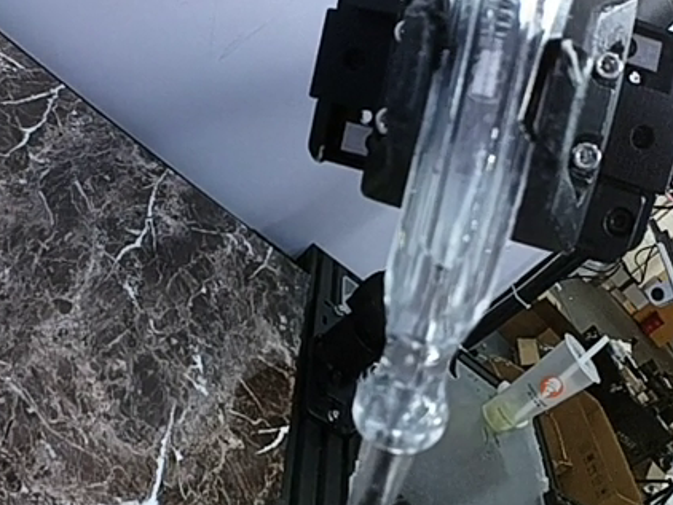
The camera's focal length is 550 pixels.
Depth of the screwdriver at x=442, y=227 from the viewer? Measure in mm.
66 mm
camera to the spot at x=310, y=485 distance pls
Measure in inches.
19.0 in
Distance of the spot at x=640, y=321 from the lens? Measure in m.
4.706 m
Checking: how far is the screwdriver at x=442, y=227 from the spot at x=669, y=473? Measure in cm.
409.9 cm
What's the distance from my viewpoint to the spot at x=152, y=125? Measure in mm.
696 mm
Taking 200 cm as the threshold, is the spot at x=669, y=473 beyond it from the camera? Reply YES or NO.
YES
